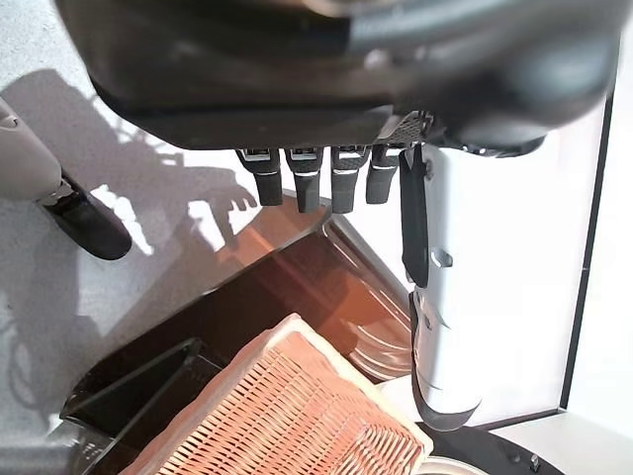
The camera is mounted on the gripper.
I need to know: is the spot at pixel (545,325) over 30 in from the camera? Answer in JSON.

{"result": true}

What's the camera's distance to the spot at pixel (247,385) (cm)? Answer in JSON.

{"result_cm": 27.4}

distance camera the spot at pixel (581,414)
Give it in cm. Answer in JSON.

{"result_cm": 146.7}

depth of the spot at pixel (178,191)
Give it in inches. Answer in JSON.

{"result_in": 21.3}

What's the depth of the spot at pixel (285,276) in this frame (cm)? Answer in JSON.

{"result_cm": 33.2}

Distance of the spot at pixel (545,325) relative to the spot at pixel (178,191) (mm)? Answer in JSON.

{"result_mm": 1528}

